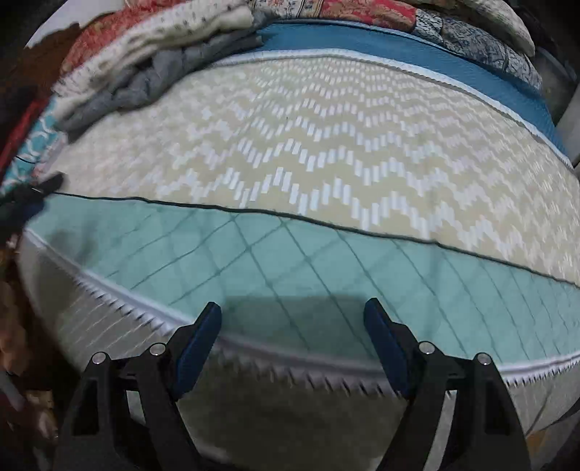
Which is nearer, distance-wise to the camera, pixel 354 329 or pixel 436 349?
pixel 436 349

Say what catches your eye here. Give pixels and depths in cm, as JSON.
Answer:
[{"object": "bed", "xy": [326, 152], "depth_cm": 15.8}]

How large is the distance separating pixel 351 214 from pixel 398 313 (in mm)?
67

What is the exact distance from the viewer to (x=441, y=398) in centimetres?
4.6

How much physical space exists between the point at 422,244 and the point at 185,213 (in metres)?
0.165

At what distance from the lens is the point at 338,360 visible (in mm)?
106

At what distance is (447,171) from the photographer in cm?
14.4

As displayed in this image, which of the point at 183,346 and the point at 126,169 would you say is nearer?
the point at 183,346

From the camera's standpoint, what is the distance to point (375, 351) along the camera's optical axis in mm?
105

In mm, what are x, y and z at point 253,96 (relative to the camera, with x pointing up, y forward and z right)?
(169, 204, -43)

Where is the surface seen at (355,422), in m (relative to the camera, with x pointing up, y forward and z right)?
(-0.094, 0.090, 0.034)

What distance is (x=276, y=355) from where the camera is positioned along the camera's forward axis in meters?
0.109

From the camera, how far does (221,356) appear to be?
111mm

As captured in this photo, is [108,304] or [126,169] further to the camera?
[126,169]

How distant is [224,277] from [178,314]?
4.0 centimetres

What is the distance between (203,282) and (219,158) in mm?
105

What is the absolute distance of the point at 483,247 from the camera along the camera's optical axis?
4.63 inches

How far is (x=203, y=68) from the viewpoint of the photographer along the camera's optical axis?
0.271 meters
